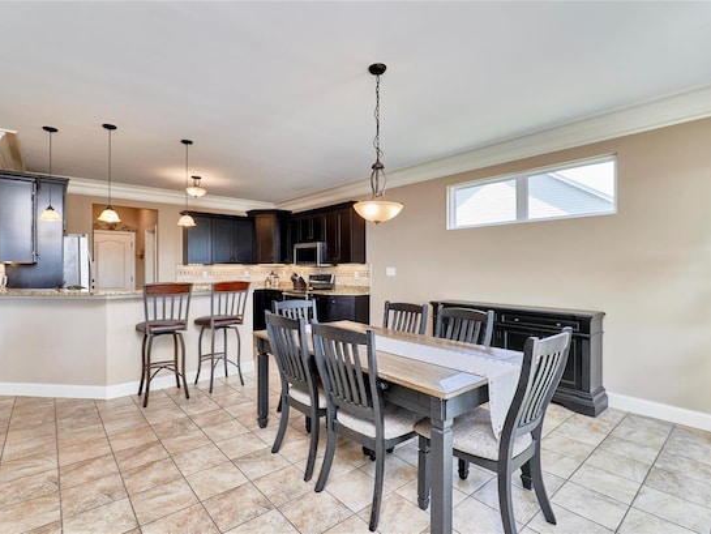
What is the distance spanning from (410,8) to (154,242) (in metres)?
5.91

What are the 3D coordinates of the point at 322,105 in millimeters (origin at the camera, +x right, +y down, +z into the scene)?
(-278, -1338, 3002)

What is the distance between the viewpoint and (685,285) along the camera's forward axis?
9.95 feet

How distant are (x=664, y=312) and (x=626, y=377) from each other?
2.10 feet

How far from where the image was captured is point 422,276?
4887 millimetres

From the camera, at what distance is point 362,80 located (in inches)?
103

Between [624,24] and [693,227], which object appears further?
[693,227]

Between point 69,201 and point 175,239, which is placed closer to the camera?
point 69,201

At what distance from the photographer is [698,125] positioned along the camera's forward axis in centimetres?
299

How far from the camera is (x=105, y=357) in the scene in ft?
10.7

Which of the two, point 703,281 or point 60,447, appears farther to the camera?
point 703,281

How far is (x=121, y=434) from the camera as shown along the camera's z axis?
8.50 feet

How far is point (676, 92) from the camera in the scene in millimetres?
2915

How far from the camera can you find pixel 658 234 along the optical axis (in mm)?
3151

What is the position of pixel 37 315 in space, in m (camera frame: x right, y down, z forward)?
(-3.00, 0.45, 3.25)

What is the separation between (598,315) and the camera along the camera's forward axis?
3286 mm

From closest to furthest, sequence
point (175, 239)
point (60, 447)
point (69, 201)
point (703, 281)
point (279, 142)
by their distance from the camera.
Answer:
point (60, 447)
point (703, 281)
point (279, 142)
point (69, 201)
point (175, 239)

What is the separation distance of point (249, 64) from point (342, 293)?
372cm

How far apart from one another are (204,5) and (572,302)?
375cm

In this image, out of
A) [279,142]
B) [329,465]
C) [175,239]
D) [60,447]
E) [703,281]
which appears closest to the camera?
[329,465]

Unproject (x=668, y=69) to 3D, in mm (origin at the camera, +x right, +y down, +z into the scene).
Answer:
(2111, -1335, 2605)

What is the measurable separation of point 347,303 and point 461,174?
2.39m

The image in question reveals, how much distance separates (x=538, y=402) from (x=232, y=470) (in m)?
1.76
